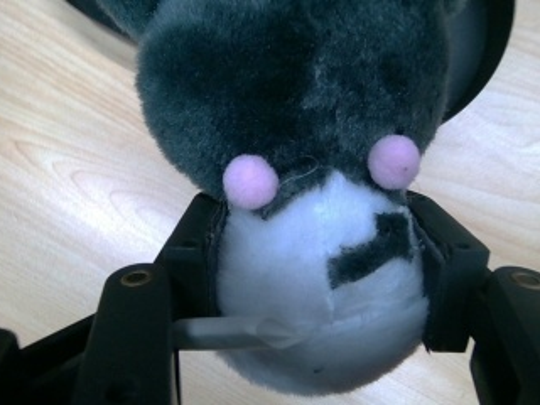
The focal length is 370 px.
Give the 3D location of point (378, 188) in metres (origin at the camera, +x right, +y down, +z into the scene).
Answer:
(0.022, -0.003, 0.075)

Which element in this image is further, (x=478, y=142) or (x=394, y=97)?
(x=478, y=142)

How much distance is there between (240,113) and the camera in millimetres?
70

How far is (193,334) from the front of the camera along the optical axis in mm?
71

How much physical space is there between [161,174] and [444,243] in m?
0.199

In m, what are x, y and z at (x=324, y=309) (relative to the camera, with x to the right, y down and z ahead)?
(0.011, 0.021, 0.071)

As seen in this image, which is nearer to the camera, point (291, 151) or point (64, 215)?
point (291, 151)

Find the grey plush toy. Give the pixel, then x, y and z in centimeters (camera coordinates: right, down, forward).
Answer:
(302, 169), at (0.7, -0.7, 7.3)

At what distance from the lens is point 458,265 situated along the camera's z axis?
0.073m

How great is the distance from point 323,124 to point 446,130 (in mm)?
185

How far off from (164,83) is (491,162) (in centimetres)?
21.7

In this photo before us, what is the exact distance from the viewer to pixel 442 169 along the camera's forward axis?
224mm

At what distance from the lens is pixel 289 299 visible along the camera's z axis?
0.073 m

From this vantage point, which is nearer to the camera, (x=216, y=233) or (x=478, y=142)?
(x=216, y=233)

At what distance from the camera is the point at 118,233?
0.245 meters

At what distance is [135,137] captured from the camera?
0.797ft

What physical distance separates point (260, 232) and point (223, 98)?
2.8 centimetres

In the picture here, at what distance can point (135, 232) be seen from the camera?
24.3 centimetres
